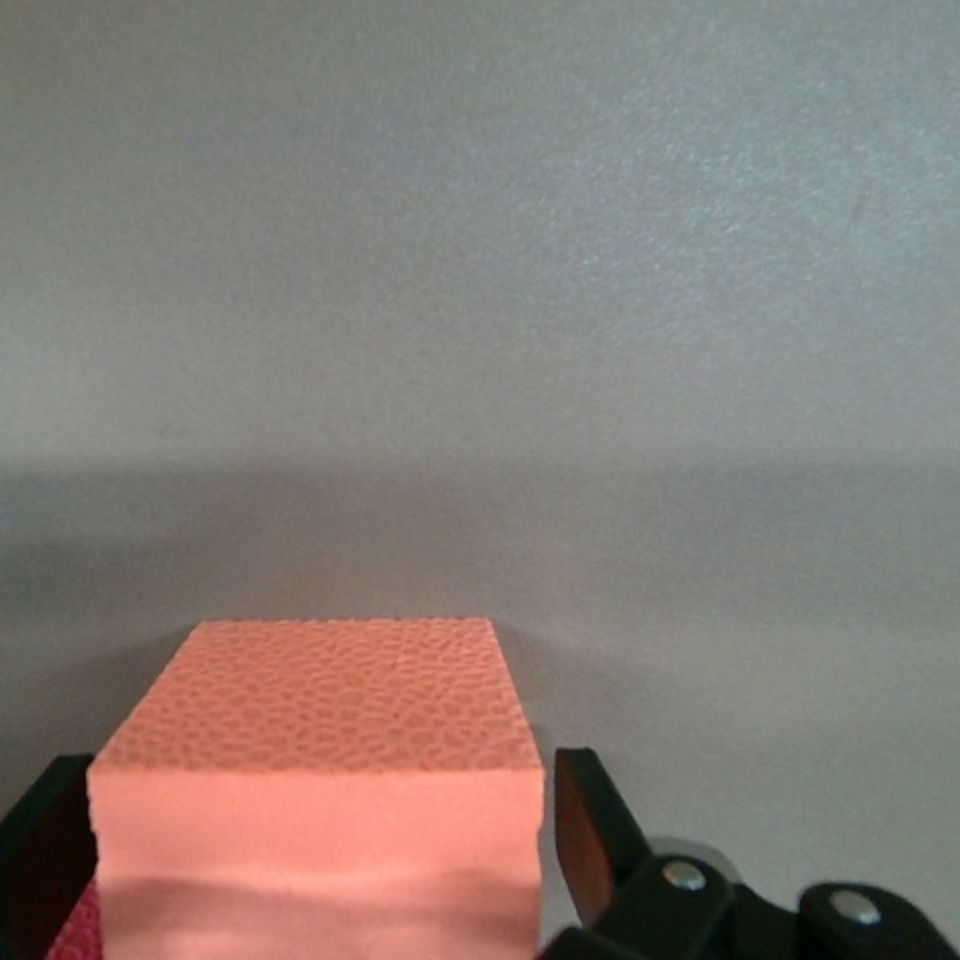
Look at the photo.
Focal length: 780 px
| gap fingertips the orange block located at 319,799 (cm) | 6.6 |
